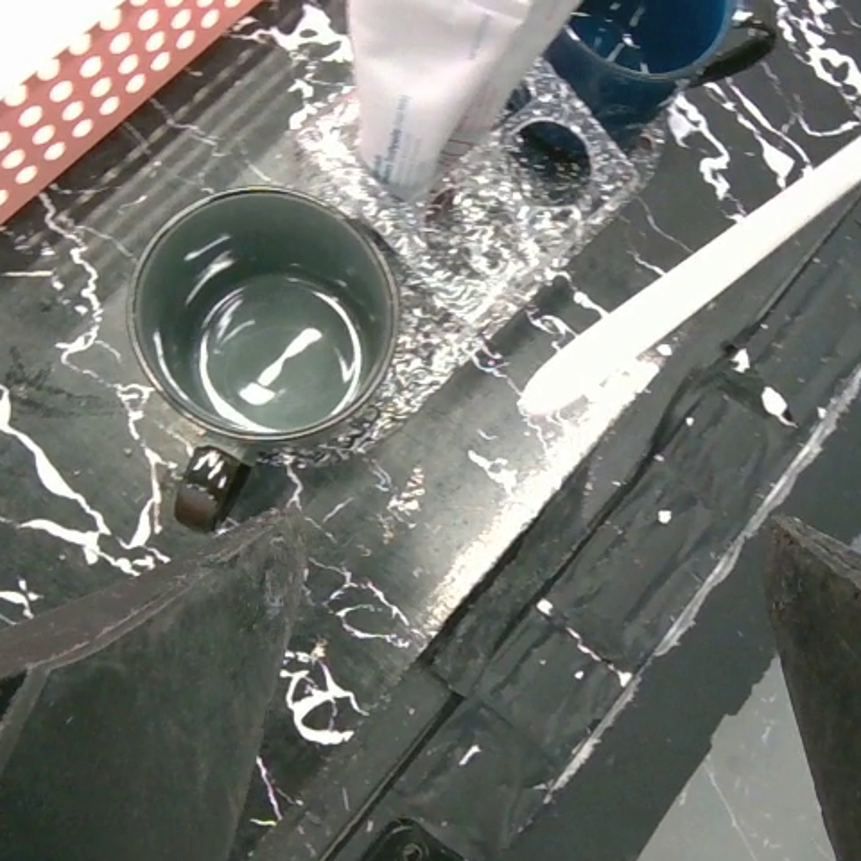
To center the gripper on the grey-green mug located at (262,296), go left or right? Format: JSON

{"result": "left"}

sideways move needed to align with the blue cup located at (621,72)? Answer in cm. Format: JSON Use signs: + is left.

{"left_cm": -3.5}

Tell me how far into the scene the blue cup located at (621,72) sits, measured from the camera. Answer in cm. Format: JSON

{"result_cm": 31.6}

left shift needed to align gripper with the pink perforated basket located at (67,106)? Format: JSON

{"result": true}

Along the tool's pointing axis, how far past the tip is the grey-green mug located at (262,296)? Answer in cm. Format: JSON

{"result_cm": 18.5}

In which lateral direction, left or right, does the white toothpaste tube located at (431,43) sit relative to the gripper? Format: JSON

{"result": "left"}

